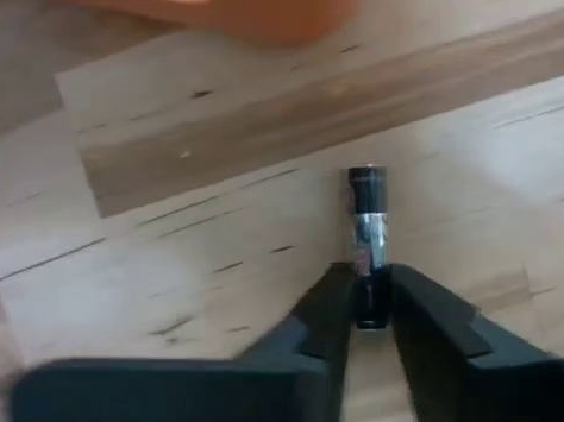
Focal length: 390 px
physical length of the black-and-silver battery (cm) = 4
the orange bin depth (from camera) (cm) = 9
